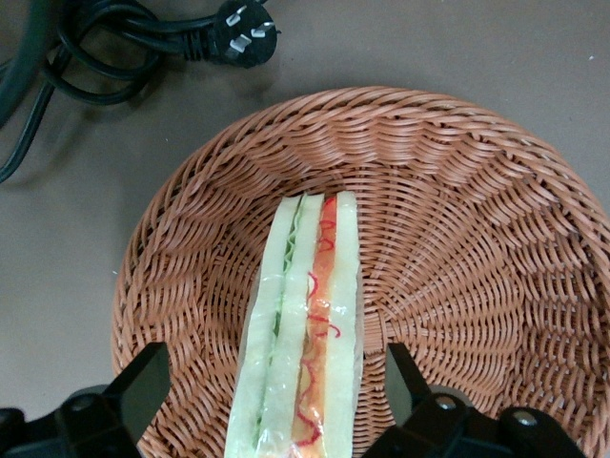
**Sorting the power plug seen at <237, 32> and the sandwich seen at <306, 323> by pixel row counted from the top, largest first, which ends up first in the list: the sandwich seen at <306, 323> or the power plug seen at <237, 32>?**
The sandwich.

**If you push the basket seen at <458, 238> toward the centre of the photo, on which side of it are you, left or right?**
Right.

